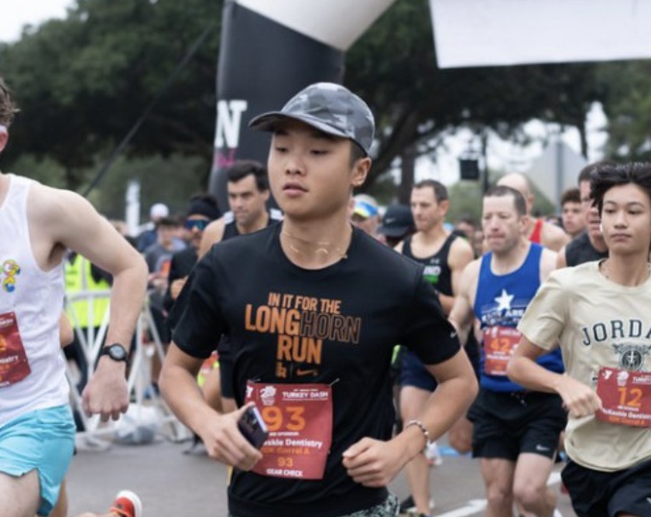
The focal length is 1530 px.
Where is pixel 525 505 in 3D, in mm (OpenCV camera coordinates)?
(905, 1117, 6891)

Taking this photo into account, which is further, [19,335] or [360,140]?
[19,335]

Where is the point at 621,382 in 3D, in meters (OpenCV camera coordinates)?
(1.04, 0.44, 5.39)

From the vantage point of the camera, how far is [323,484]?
390 centimetres

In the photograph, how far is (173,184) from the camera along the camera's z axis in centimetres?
7201

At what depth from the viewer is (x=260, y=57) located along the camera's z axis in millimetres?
12733

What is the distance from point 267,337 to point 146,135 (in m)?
37.6

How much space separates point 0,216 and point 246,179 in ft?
11.3

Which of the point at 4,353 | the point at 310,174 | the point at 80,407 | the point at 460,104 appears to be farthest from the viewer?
the point at 460,104

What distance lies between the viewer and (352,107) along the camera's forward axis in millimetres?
3868

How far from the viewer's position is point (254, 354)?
3.91m

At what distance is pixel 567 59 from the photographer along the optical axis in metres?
12.3

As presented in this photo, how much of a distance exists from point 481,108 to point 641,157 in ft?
85.6

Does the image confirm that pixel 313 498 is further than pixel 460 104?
No

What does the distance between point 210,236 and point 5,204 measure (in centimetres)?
385

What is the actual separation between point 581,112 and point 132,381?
90.8 ft

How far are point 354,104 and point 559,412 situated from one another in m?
3.51

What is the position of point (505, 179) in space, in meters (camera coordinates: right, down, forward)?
(1.04, -0.46, 8.78)

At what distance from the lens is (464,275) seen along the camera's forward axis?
8016 mm

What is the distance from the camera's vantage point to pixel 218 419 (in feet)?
12.2

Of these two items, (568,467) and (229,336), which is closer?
(229,336)

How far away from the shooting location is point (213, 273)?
399 centimetres

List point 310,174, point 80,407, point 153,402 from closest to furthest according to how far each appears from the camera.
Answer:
point 310,174 < point 80,407 < point 153,402
